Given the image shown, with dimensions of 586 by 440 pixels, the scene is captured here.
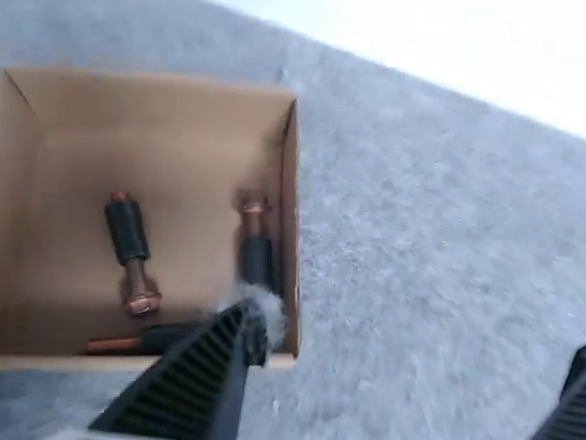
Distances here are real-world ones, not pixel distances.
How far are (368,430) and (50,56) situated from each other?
1.008 ft

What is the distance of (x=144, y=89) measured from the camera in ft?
0.83

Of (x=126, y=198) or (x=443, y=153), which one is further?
(x=443, y=153)

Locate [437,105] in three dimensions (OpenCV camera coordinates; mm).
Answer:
(108, -85, 330)

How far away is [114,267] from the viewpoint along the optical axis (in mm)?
259

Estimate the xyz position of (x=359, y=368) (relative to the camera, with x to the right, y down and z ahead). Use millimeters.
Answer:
(39, 88, 261)

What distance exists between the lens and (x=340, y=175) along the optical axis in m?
0.30

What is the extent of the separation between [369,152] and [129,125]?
16.0cm

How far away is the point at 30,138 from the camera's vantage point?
0.25 meters

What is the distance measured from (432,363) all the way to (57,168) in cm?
25.6

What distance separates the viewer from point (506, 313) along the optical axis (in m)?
0.28

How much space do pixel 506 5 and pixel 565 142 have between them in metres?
0.13

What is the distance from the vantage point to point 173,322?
25.1 cm

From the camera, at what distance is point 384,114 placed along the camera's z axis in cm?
32.1

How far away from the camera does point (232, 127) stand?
286 mm

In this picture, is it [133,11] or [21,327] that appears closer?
[21,327]

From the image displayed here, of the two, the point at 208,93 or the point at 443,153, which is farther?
the point at 443,153

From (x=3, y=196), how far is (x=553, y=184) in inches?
13.78

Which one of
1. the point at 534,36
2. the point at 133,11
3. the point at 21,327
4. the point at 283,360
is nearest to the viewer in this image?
the point at 283,360

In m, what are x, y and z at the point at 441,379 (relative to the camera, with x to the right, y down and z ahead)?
(0.089, 0.096, 0.265)

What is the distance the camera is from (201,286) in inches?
10.35

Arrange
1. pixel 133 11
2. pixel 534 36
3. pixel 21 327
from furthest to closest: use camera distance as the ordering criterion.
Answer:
pixel 133 11
pixel 534 36
pixel 21 327

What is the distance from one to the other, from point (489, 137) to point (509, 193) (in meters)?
0.04
